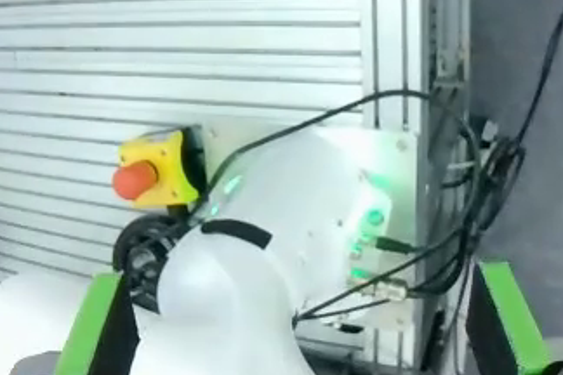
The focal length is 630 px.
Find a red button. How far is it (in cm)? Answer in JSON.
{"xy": [136, 177], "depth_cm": 66.0}
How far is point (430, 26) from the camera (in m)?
0.636
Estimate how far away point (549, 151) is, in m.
1.317
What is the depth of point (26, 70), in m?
0.797
